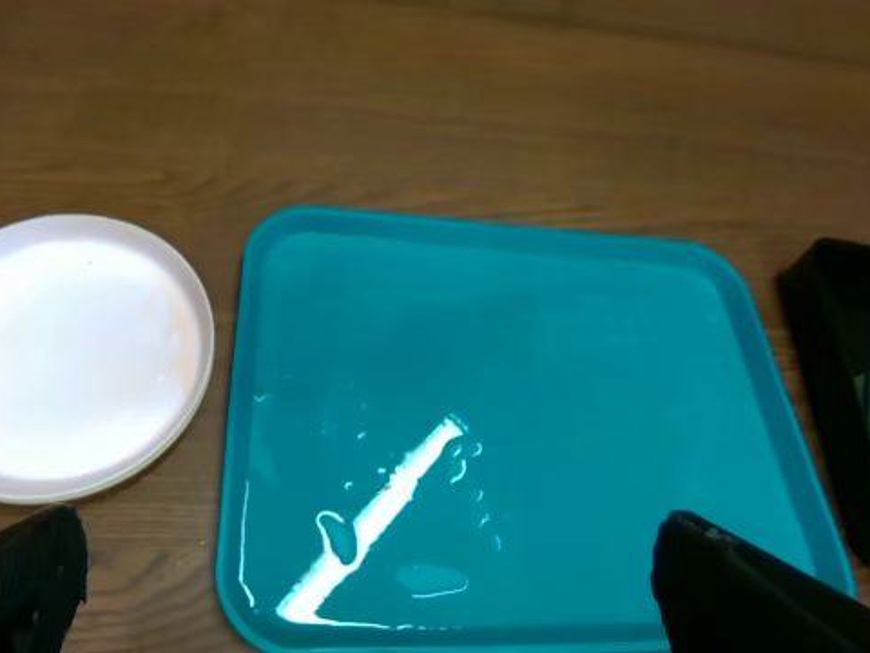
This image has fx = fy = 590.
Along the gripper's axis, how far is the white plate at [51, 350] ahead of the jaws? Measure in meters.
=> Looks like 0.263 metres.
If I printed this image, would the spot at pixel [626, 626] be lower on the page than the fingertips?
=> Yes.
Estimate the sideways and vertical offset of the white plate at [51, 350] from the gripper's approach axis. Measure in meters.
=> Move the gripper 0.207 metres left and 0.108 metres down.
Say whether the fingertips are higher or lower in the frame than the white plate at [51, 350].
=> The fingertips are lower in the frame.
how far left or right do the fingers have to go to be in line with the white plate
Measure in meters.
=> About 0.207 metres left, I think.
